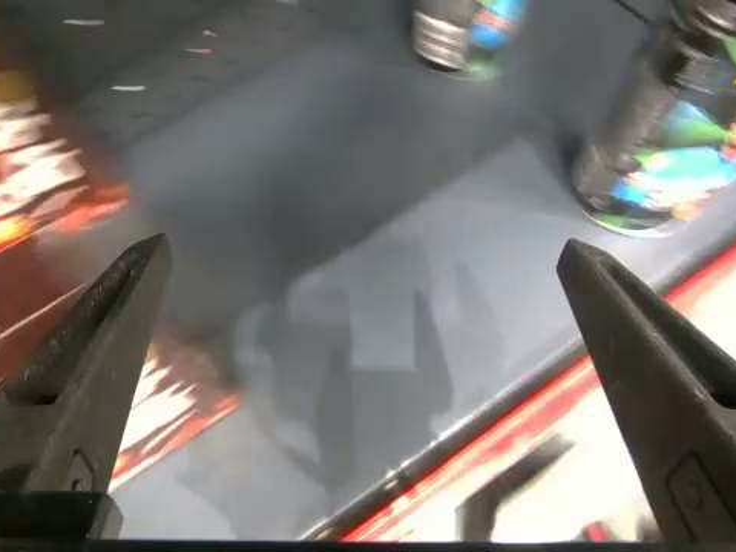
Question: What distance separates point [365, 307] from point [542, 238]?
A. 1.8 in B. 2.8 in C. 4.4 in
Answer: C.

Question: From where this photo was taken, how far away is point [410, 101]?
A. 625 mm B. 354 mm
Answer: B.

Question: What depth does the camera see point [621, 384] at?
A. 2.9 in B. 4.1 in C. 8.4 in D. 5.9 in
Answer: B.

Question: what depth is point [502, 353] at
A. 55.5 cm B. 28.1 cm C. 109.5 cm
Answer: B.

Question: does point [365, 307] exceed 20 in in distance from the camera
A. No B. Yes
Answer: A.

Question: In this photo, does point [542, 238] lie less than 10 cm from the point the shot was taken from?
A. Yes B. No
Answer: B.

